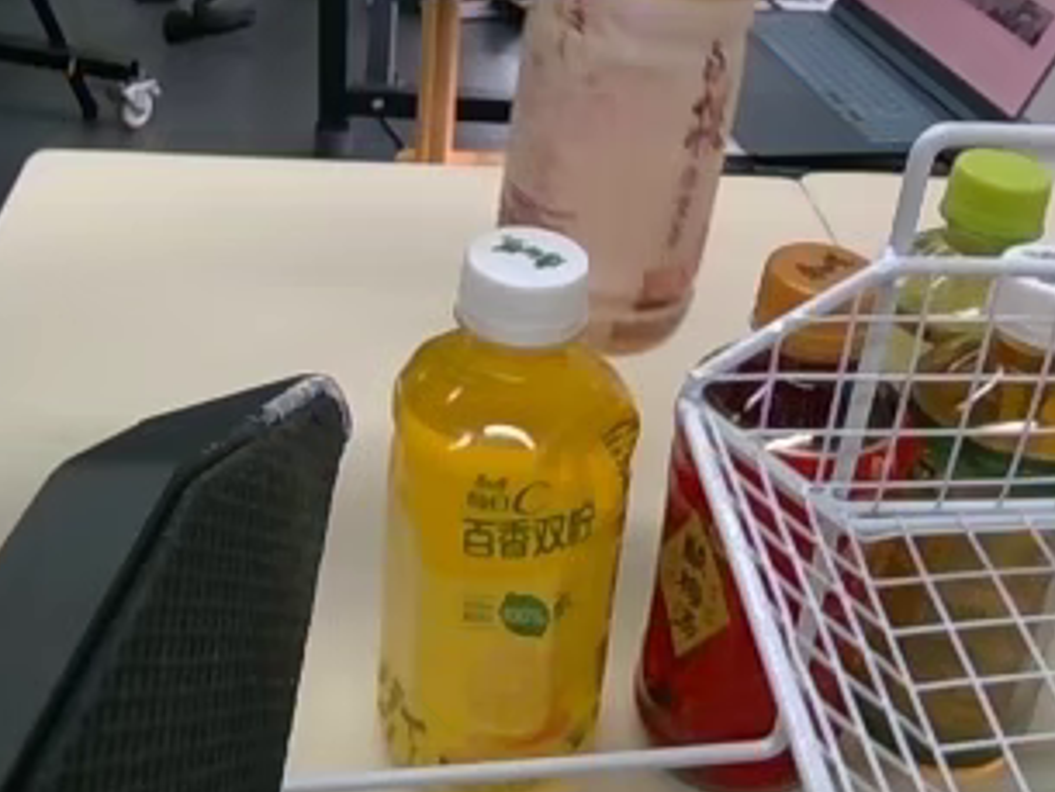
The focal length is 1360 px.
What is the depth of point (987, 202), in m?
0.377
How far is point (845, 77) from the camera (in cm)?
113.5
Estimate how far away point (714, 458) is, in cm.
22.4
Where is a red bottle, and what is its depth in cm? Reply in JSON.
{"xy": [703, 686], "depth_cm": 36.1}
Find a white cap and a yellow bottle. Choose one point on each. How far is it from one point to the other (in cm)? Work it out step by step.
White cap: pixel (527, 278), depth ~ 30.4 cm
Yellow bottle: pixel (510, 423), depth ~ 31.4 cm
Difference across the image ~ 3.4 cm
Depth difference = 31.4 - 30.4 = 1.0 cm
Distance = sqrt(difference across the image**2 + depth difference**2) = sqrt(3.4**2 + 1.0**2) = 3.5 cm
